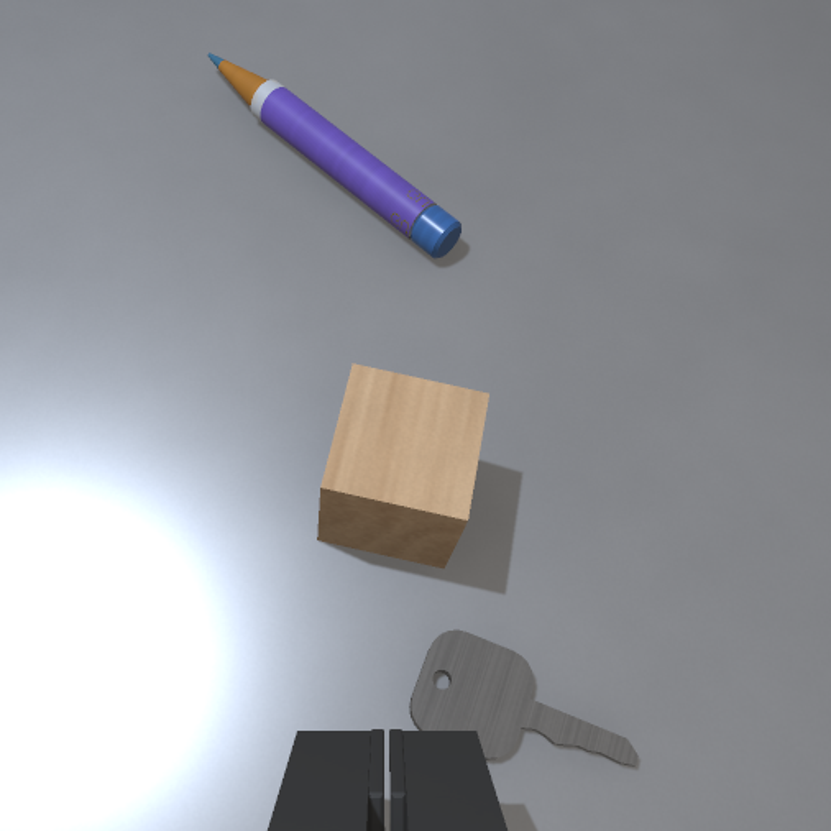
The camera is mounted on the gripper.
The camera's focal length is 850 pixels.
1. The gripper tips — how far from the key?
4.0 centimeters
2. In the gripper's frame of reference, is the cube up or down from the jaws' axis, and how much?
up: 5.4 centimeters
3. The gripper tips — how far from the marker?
16.1 centimeters
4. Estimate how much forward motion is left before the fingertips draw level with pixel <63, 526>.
4.4 centimeters
